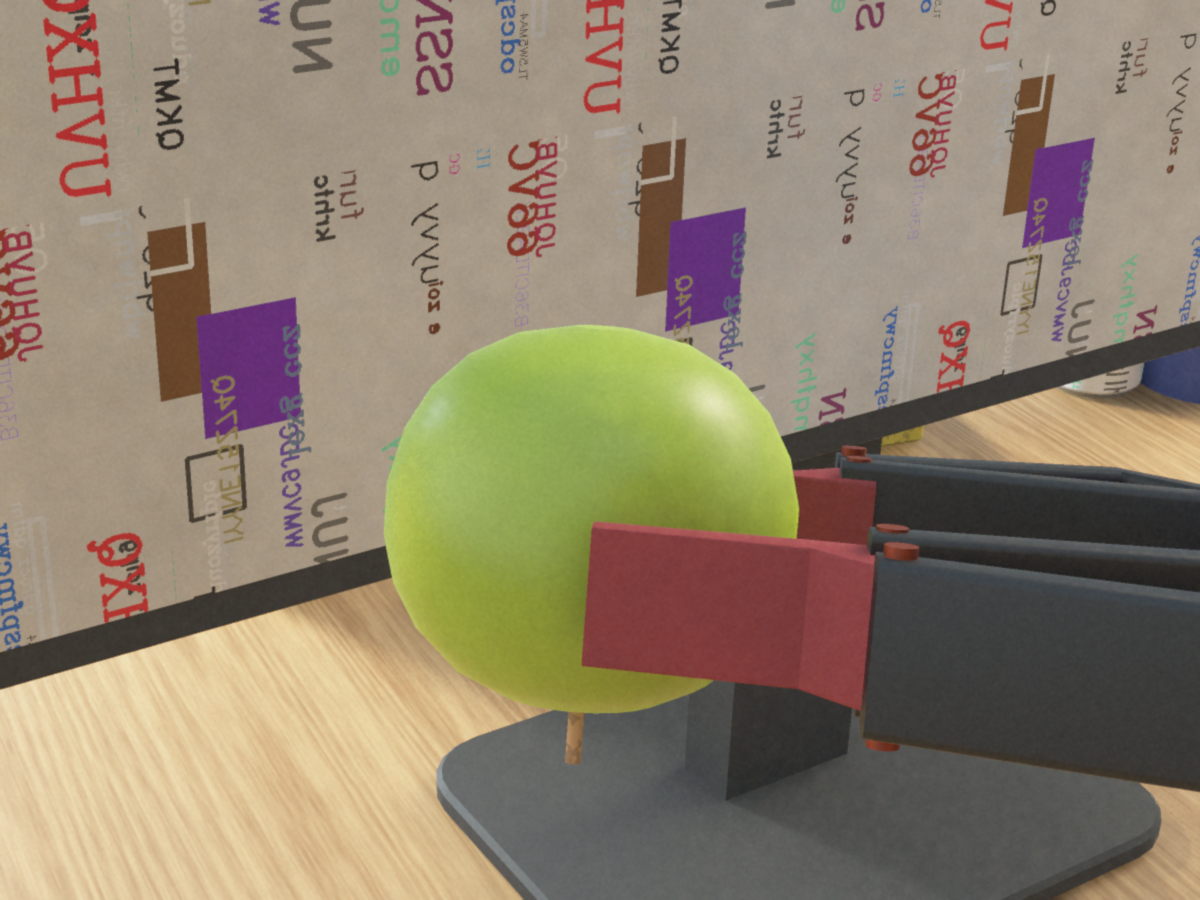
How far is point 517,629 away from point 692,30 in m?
0.279

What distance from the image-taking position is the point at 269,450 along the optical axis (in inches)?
19.55

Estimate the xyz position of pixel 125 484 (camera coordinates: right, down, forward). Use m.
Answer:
(-0.118, 0.009, 0.477)

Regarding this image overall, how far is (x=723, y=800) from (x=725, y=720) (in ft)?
0.106

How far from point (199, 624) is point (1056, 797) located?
1.075ft

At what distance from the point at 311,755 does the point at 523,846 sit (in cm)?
10.1

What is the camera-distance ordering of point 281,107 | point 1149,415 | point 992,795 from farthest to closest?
point 1149,415 → point 992,795 → point 281,107

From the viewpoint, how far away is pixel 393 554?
294mm

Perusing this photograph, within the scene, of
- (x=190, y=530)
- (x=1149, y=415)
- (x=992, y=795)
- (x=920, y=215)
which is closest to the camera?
(x=190, y=530)

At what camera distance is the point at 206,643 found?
30.23 inches

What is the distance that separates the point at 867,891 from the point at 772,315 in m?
0.197

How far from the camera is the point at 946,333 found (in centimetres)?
62.1

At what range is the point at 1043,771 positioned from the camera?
0.692 metres

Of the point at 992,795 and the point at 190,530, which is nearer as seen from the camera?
the point at 190,530

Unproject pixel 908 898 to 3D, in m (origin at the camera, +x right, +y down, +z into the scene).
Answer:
(0.101, 0.147, 0.628)

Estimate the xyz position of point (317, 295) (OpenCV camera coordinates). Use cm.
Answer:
(-7.2, -3.9, 48.6)

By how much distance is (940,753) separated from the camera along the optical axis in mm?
700

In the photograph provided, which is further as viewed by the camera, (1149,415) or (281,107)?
(1149,415)

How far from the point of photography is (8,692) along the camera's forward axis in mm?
733

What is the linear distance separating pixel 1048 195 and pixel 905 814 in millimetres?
218

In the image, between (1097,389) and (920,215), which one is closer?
(920,215)

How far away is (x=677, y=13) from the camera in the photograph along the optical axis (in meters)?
0.512

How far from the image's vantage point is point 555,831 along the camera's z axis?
0.653 metres
